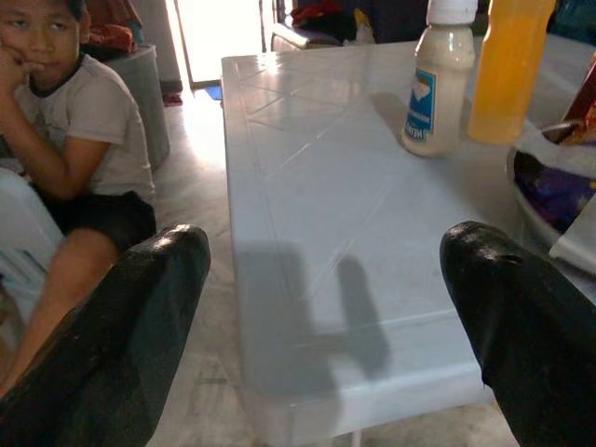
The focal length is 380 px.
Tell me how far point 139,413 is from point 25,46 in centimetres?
93.4

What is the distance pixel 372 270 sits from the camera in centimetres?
24.6

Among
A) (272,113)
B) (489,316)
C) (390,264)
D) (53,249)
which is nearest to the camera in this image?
(489,316)

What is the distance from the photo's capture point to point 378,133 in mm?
429

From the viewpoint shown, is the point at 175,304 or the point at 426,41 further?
the point at 426,41

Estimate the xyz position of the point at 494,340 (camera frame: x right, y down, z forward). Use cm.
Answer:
(3.9, 2.4, 7.6)

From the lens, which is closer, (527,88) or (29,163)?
(527,88)

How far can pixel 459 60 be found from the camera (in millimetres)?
318

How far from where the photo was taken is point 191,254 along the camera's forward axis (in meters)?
0.09

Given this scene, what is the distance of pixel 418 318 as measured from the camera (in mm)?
213

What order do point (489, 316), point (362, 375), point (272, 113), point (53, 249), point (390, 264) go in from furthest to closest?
point (53, 249)
point (272, 113)
point (390, 264)
point (362, 375)
point (489, 316)

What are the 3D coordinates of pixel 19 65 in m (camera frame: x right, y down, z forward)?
(-0.566, -0.318, 0.754)

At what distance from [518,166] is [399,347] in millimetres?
174

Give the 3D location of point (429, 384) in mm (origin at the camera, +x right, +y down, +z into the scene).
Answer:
(63, 78, 184)

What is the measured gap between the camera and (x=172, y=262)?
0.08m

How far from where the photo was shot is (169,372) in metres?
0.08

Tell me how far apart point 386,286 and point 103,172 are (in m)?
0.84

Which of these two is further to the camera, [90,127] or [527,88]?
[90,127]

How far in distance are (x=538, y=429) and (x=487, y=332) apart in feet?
0.06

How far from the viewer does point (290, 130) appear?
0.44 meters

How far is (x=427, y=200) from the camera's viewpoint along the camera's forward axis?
12.29 inches
